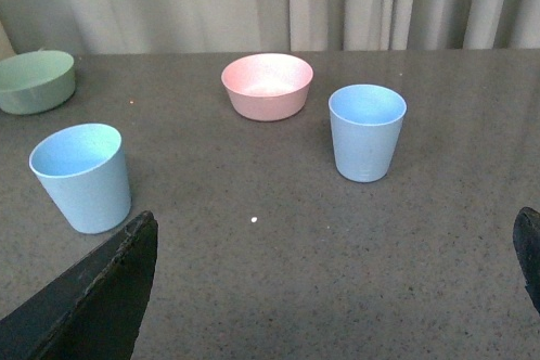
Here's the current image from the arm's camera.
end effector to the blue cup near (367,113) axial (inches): 13.5
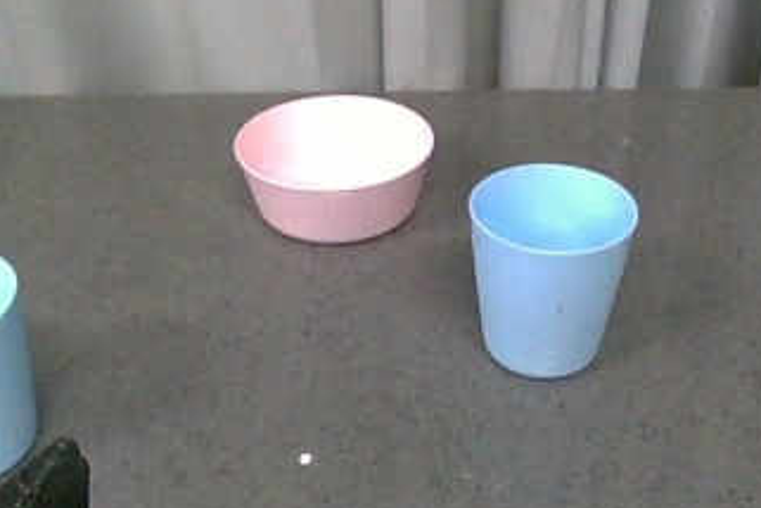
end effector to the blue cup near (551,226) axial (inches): 13.5
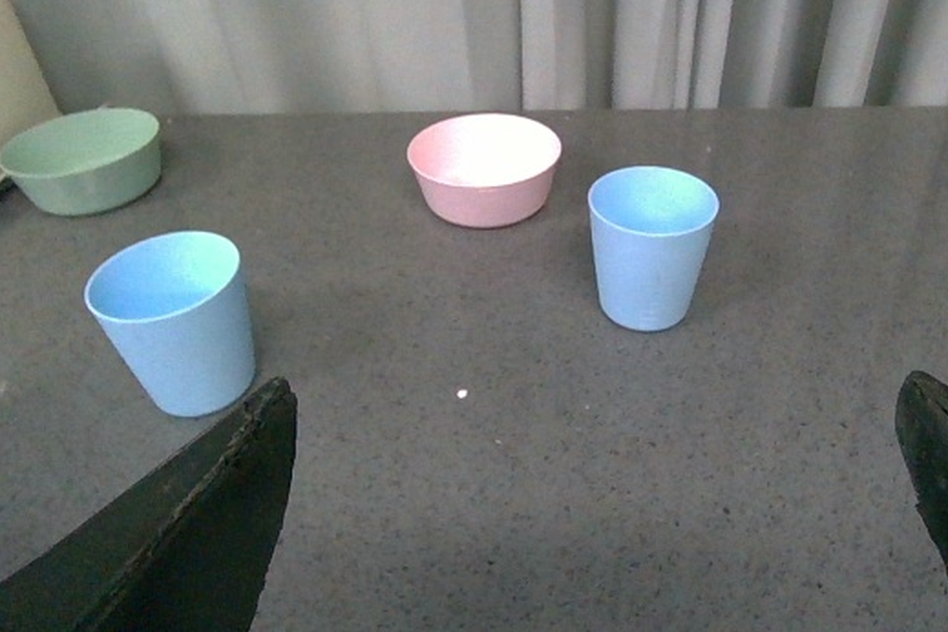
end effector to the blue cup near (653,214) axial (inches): 13.5
